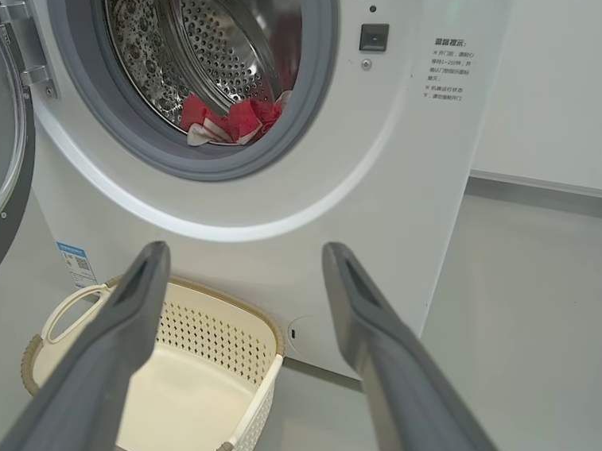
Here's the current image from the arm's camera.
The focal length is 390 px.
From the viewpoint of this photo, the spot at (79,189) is 506 mm away.
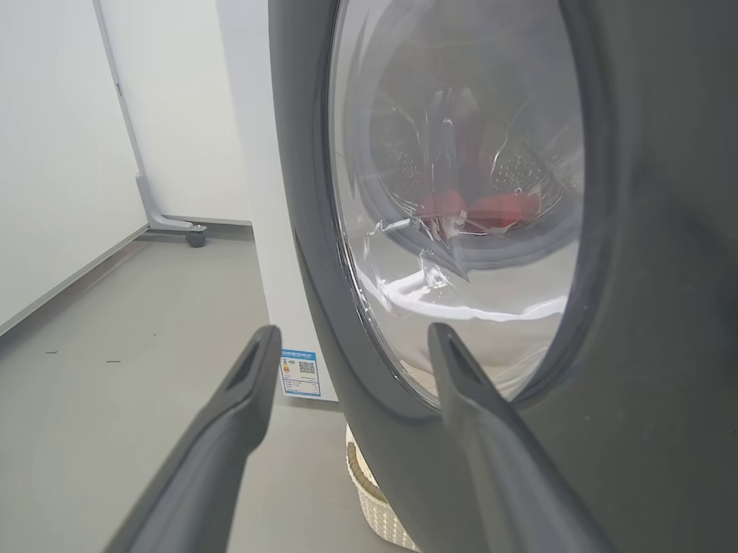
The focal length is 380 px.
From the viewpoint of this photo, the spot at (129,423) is 512 mm away.
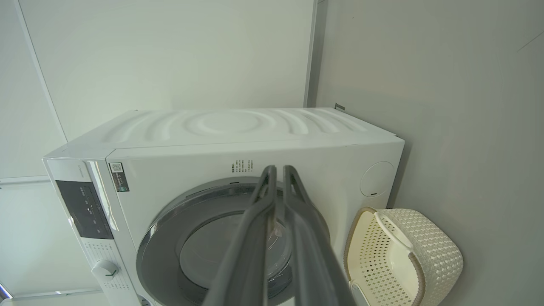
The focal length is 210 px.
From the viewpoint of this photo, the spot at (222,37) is 833 mm away.
